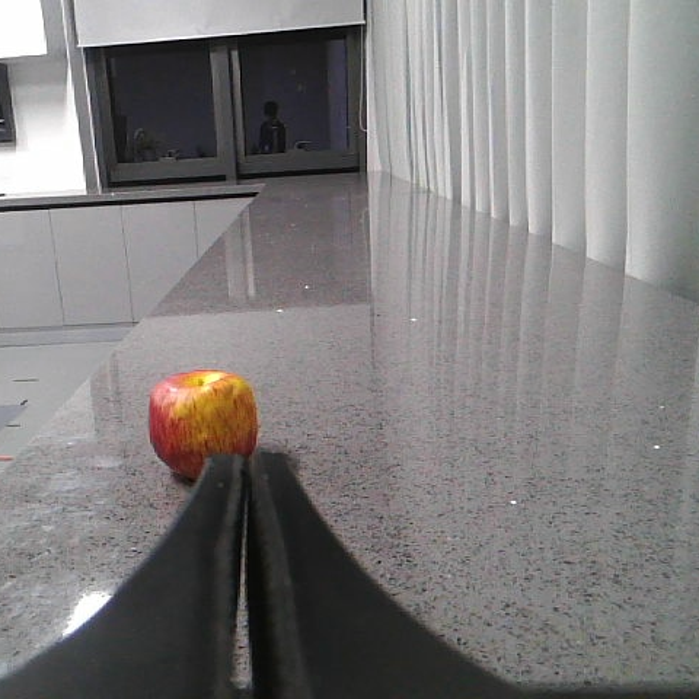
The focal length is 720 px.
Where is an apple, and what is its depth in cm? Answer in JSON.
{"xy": [204, 421], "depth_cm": 44.1}
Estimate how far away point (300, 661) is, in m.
0.07
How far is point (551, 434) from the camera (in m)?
0.50
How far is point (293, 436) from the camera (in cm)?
52.3
